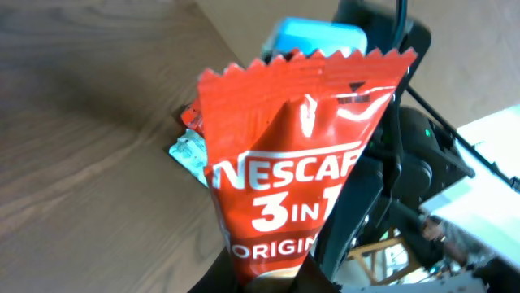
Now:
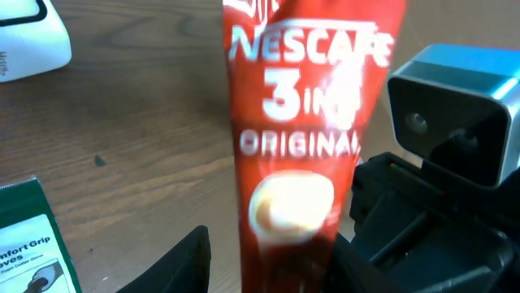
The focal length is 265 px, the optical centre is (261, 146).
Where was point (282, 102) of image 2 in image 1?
moved
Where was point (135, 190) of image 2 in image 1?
out of view
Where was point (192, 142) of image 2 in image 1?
[48, 154]
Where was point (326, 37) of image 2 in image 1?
moved
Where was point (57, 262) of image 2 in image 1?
out of view
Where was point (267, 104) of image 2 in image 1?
moved
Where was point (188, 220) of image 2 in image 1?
[62, 238]
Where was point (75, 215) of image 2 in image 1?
out of view
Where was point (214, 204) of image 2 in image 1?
[93, 214]
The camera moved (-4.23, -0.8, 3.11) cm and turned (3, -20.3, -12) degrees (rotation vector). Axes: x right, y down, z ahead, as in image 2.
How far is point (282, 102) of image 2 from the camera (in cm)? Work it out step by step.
Same point in image 1: it moved, so can't triangulate
Depth by eye: about 5.1 cm
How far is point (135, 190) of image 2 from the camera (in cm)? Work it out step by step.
Same point in image 1: out of view, so can't triangulate
Depth by eye: about 34.2 cm
